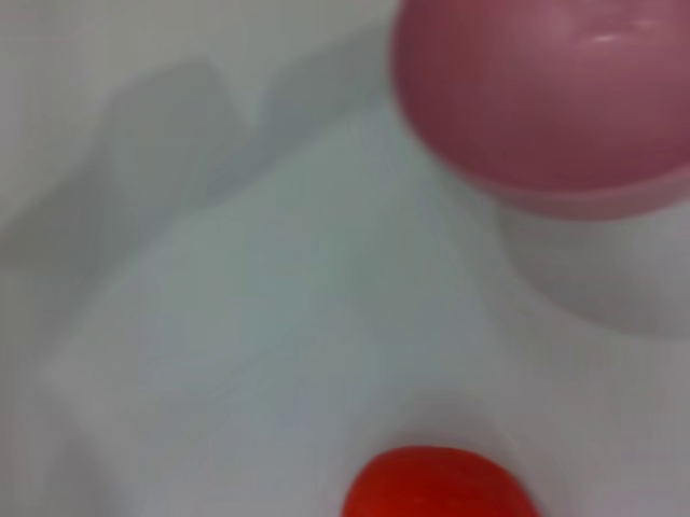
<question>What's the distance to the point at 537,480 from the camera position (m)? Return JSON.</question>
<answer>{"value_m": 0.272}</answer>
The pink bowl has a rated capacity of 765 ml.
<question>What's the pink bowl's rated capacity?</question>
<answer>765 ml</answer>
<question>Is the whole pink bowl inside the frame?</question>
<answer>No, it's cut off.</answer>
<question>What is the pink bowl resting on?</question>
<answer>It appears to be resting on a plain white surface.</answer>
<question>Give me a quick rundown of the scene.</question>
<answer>A pink bowl is partly in view at the upper right, and a smooth, rounded bright red object is cut off by the bottom edge. Both are on a pale, whitish surface with soft grey shadows across it. The image is rather blurry.</answer>
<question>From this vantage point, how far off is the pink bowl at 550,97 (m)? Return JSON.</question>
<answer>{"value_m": 0.329}</answer>
